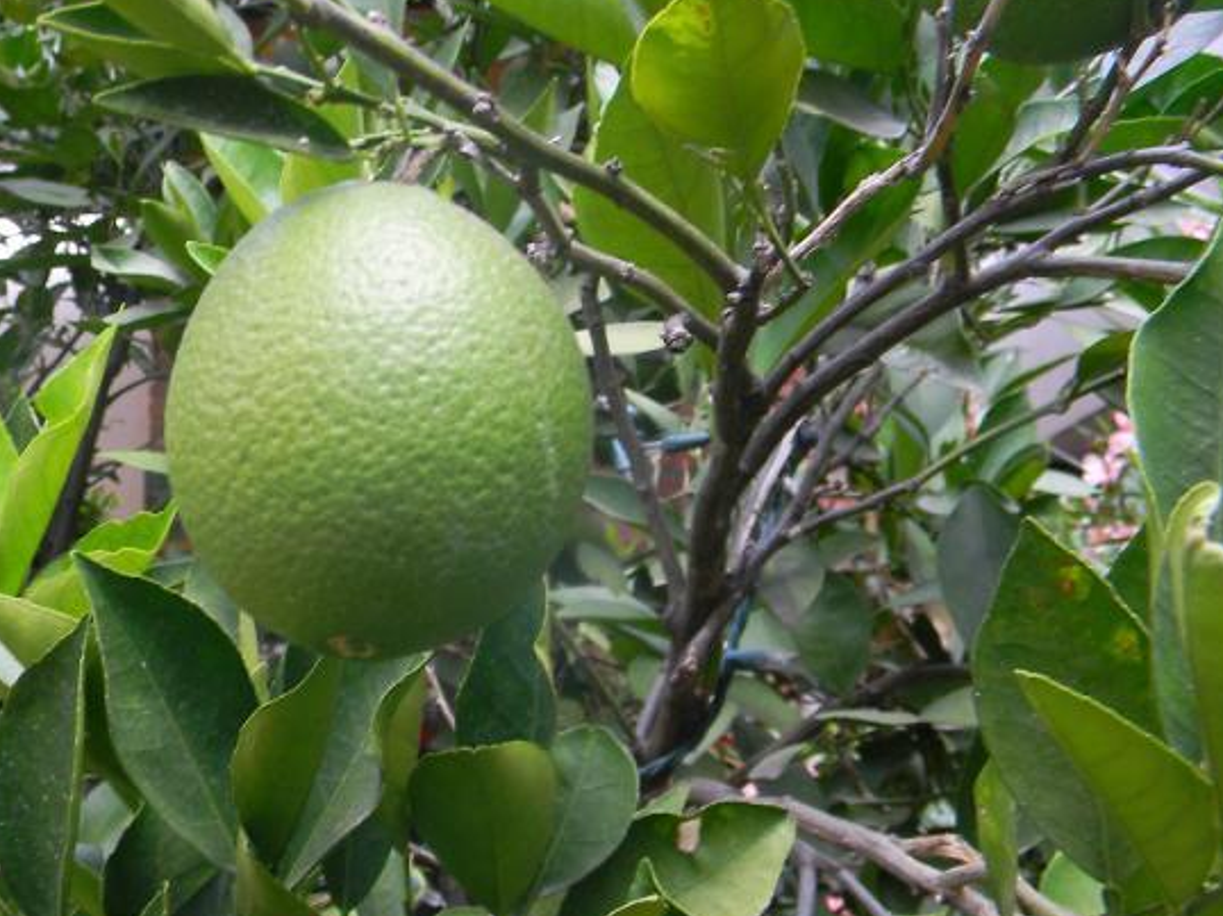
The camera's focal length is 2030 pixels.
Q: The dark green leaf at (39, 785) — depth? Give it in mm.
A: 384mm.
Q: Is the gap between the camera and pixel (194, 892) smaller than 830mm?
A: Yes.
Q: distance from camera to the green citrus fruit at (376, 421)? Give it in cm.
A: 34.7cm.
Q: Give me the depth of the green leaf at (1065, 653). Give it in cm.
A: 35.6cm.
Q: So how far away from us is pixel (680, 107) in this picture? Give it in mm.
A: 380mm.
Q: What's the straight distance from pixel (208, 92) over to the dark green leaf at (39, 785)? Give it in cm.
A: 13.5cm.
